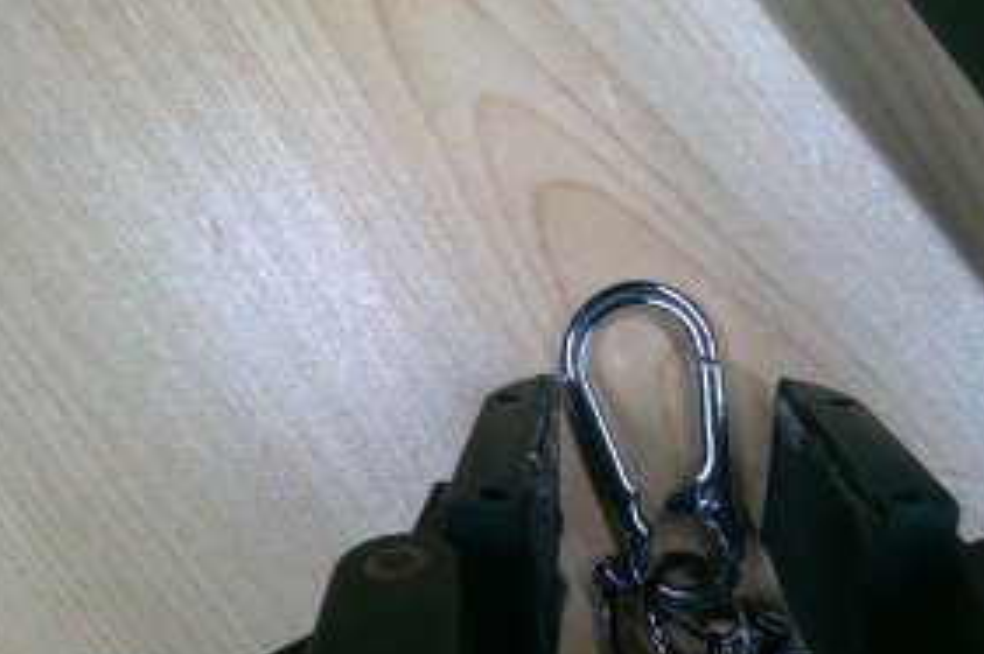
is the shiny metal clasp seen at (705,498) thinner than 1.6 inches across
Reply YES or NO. YES
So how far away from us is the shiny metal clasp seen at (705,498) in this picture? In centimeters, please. 9.4 centimeters
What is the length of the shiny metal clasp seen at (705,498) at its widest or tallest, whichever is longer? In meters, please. 0.045 meters
